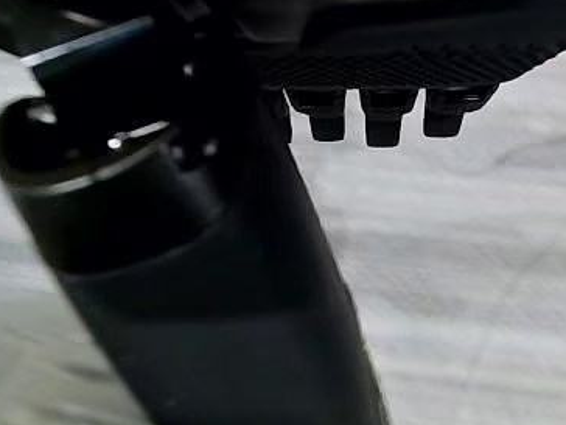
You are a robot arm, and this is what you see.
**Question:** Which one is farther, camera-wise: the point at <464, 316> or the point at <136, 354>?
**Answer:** The point at <464, 316>.

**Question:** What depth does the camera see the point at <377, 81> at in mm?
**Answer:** 81 millimeters.

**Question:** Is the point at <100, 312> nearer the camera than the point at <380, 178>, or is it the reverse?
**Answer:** The point at <100, 312>.

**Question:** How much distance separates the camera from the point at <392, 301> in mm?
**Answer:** 606 millimeters.

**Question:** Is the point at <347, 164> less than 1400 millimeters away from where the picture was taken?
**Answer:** Yes.

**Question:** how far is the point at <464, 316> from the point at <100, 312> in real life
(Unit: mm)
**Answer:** 598 millimeters.

